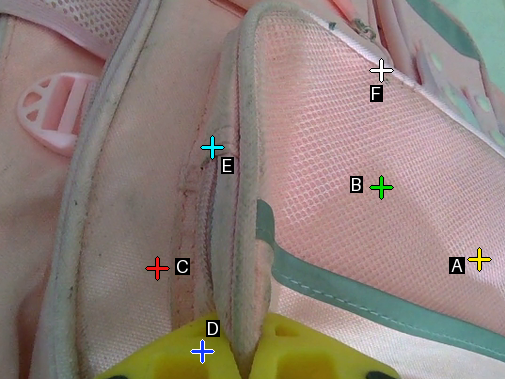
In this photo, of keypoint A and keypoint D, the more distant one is keypoint A.
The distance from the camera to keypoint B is 5.2 inches.
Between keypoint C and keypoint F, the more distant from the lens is keypoint F.
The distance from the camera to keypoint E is 3.9 inches.
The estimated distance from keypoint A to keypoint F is 3.6 inches.
